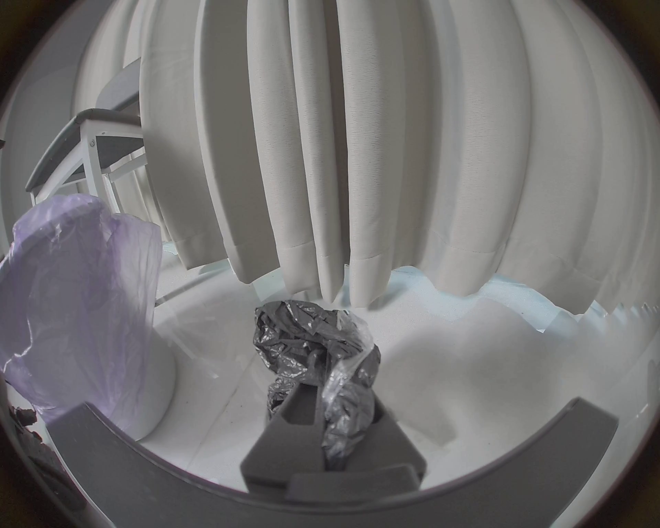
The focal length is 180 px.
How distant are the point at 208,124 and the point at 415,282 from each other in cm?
42.9

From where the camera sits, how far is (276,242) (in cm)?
24.1

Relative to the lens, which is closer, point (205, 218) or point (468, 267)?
point (468, 267)

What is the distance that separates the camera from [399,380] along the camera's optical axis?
18.2 centimetres

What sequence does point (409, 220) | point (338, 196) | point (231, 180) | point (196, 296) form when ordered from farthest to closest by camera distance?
point (196, 296)
point (409, 220)
point (231, 180)
point (338, 196)

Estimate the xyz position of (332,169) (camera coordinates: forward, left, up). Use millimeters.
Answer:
(169, -4, 99)

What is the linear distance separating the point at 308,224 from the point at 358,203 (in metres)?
0.074

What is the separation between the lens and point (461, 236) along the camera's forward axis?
20.3cm

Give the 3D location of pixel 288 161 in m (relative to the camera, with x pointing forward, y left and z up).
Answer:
(0.176, 0.045, 0.115)

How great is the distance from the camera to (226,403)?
0.530ft

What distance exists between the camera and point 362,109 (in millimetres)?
120

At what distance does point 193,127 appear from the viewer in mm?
243

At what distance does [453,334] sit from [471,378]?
73mm

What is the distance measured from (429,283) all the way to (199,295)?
18.72 inches

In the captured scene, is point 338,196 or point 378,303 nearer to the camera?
point 338,196

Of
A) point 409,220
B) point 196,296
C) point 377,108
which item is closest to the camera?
point 377,108

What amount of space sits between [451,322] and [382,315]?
0.382 ft

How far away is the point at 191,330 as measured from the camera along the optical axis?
25.0 cm

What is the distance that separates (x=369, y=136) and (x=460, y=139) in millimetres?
128

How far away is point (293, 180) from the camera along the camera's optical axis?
0.188 meters

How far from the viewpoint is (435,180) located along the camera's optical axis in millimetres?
226

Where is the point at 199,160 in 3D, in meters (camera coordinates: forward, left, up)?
(0.283, 0.268, 0.218)

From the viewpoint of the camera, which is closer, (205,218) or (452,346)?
(452,346)
